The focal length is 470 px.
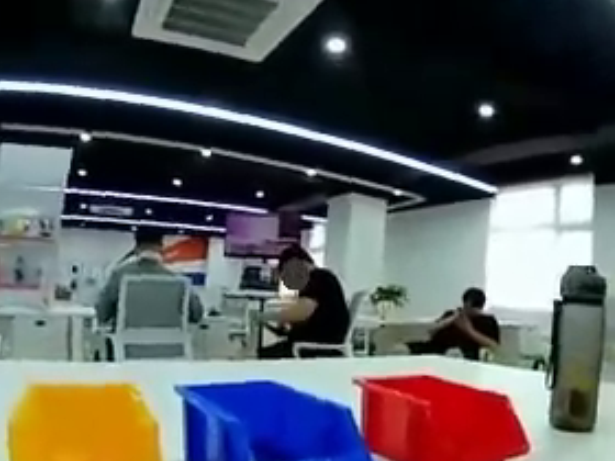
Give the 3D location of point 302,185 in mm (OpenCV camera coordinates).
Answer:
(-85, -607, 6292)

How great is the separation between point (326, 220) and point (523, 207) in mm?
2629

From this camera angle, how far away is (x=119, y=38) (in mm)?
2995

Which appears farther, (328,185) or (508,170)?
(328,185)

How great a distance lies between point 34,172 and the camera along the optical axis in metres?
3.435

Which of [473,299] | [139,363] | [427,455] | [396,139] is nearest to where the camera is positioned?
[427,455]

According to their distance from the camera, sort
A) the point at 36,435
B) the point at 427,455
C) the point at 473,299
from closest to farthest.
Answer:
1. the point at 36,435
2. the point at 427,455
3. the point at 473,299

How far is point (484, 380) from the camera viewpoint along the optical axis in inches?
36.84

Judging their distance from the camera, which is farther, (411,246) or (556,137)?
(411,246)

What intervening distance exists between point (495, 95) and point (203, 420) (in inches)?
156.65

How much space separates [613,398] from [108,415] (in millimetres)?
852

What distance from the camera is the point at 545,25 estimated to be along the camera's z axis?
102.35 inches

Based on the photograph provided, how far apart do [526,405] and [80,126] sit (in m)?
5.011

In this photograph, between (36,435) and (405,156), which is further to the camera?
(405,156)

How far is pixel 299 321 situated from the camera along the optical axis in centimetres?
255.0

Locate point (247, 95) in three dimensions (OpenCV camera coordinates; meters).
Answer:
(-0.584, -1.226, 4.092)

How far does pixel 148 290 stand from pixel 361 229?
4007 millimetres

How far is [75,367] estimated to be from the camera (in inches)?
34.14

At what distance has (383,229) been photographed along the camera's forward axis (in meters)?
6.307

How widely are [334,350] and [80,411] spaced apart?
86.16 inches

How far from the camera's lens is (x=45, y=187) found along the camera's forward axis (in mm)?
3453

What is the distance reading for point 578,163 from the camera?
15.419 ft

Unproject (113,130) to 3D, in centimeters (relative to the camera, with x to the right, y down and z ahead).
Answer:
(-215.1, -113.4, 469.4)
